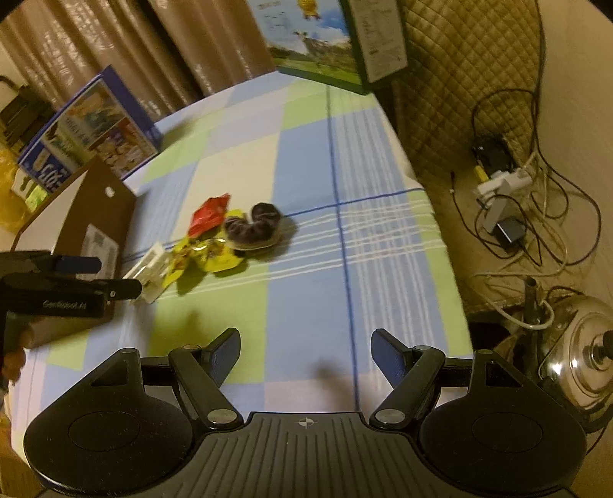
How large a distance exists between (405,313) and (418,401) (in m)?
0.163

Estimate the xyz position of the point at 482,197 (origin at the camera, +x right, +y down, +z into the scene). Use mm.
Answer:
(404, -151, 553)

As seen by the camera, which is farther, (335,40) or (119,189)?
(119,189)

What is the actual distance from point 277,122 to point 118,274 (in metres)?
0.337

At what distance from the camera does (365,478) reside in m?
0.039

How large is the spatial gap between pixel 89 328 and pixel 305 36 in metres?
0.571

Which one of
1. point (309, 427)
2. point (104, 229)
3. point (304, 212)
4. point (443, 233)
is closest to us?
point (309, 427)

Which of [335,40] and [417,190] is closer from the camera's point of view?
[417,190]

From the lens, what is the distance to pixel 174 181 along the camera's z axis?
1.401 ft

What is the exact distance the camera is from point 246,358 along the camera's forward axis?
23.9cm

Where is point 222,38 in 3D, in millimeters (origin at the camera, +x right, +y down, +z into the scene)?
(-426, -1150, 1083)

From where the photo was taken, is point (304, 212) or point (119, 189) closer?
point (304, 212)

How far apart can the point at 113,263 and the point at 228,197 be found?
199mm

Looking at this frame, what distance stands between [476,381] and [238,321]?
0.742ft

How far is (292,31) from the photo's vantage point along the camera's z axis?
1.241 ft

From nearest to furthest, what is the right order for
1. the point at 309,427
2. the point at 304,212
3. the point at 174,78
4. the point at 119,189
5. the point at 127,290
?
the point at 309,427 → the point at 127,290 → the point at 304,212 → the point at 119,189 → the point at 174,78

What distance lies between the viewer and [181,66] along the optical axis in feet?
3.955

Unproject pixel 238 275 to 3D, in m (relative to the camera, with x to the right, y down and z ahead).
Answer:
(-0.069, 0.012, 0.289)

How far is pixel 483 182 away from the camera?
22.16 inches

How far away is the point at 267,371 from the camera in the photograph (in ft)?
0.744

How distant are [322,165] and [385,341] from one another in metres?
0.265

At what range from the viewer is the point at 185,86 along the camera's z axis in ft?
4.224

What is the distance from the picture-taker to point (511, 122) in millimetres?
520
